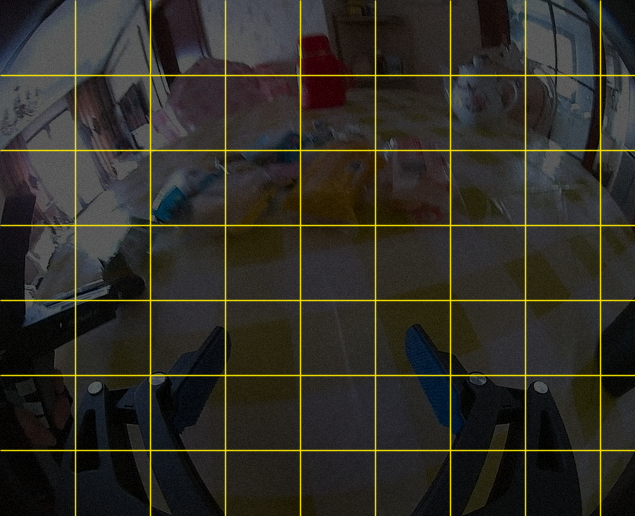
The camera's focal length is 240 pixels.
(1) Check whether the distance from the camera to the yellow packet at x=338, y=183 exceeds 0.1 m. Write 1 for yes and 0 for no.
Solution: 1
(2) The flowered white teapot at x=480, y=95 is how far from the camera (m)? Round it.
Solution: 0.33
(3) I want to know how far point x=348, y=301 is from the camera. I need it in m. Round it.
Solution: 0.16
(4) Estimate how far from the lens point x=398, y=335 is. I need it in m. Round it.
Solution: 0.14
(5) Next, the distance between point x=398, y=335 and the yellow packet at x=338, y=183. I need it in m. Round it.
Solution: 0.13
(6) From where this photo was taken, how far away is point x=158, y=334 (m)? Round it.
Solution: 0.16
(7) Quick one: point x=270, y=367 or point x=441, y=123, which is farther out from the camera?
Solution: point x=441, y=123
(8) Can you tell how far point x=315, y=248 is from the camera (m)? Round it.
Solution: 0.20
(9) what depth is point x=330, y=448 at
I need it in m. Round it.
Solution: 0.10
